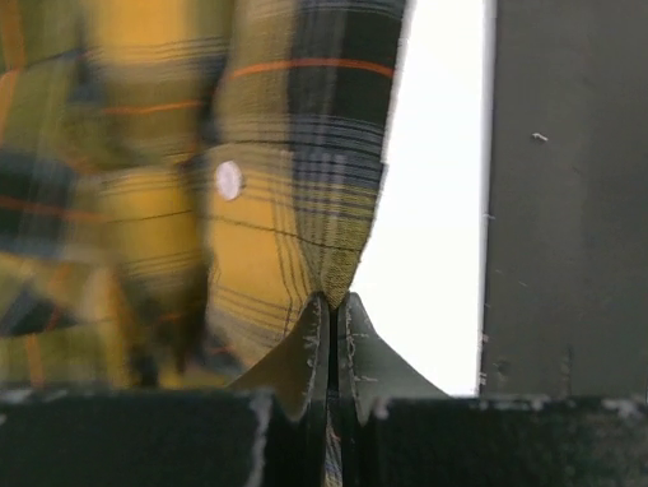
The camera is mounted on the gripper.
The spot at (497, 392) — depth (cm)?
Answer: 31.7
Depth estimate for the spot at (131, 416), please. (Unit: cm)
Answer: 3.5
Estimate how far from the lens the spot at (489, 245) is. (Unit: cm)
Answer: 30.5
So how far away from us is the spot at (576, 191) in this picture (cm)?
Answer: 30.2
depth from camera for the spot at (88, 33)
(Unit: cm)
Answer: 26.7
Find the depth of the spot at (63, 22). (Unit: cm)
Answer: 27.3
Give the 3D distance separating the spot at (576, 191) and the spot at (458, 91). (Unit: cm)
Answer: 9.6
